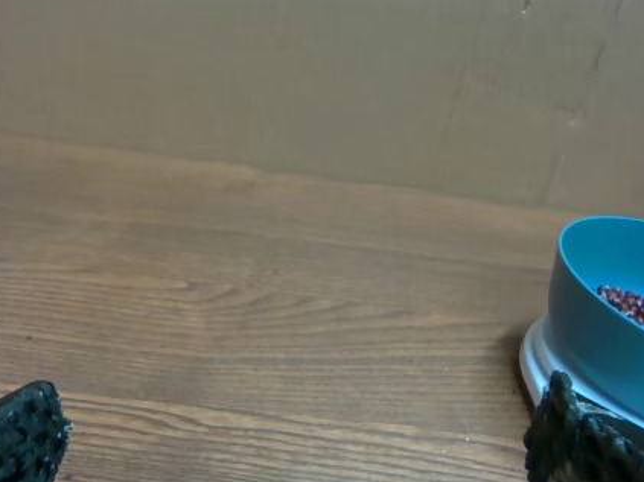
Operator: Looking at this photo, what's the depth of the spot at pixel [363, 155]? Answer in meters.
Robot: The depth is 0.614 m.
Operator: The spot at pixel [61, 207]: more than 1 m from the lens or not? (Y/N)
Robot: N
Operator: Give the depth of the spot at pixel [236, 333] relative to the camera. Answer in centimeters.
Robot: Maybe 35.3 cm.
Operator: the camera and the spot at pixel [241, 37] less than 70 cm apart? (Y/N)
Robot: Y
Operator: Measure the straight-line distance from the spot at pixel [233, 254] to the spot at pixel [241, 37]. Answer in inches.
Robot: Around 10.3 in.
